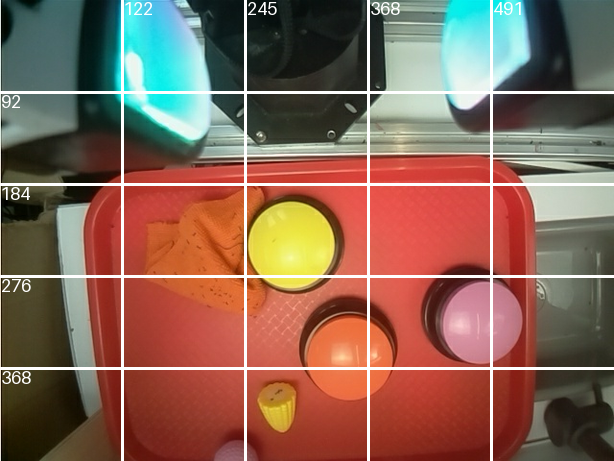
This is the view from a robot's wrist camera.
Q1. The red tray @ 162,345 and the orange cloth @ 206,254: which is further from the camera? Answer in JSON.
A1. {"estimate": "red tray"}

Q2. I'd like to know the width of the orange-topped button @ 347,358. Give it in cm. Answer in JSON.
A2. {"estimate_cm": 7.4}

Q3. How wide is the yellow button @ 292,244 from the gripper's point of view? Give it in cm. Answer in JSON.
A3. {"estimate_cm": 8.1}

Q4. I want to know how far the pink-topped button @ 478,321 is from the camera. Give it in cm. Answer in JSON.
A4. {"estimate_cm": 26.0}

